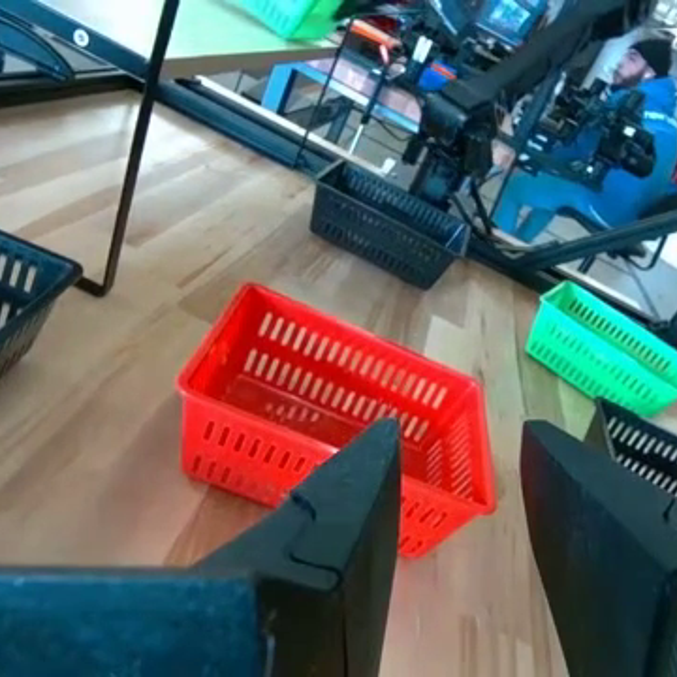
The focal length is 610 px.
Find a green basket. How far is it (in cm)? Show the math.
Position in the image: (610, 358)
Edges: (538, 310), (674, 401)
Apparent size = √((674 - 538)² + (401 - 310)²) = 164 px
Physical size ≈ 14.5 cm
Depth = focal length · physical size / apparent size = 610 · 14.5 / 164 = 53.9 cm
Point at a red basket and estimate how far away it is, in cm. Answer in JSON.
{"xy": [292, 377], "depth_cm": 37.4}
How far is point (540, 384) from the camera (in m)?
0.56
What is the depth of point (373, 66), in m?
1.88
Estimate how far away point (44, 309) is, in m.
0.28
